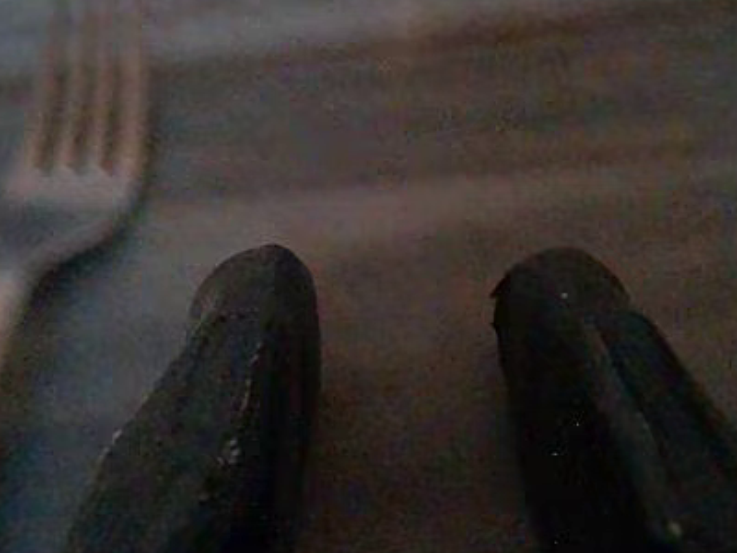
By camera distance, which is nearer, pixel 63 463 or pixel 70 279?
pixel 63 463

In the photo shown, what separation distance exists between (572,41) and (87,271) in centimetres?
10.1

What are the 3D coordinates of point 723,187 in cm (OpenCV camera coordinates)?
(5.8, -1.5, 12.1)

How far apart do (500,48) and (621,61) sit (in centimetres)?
2.3

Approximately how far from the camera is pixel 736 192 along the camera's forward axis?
120 mm

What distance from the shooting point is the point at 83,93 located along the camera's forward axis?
0.136 meters

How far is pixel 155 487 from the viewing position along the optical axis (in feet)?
0.201

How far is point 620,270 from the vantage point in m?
0.109

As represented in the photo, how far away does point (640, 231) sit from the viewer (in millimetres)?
115

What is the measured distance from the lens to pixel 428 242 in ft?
0.372

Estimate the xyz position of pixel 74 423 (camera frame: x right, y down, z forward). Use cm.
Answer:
(-3.5, 1.7, 8.9)

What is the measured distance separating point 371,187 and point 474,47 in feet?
0.144

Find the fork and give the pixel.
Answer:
(35, 249)

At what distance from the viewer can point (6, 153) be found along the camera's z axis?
0.408ft

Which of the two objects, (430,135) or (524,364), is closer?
(524,364)

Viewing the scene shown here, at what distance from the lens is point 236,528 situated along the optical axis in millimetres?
61

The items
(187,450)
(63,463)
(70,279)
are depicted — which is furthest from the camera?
(70,279)
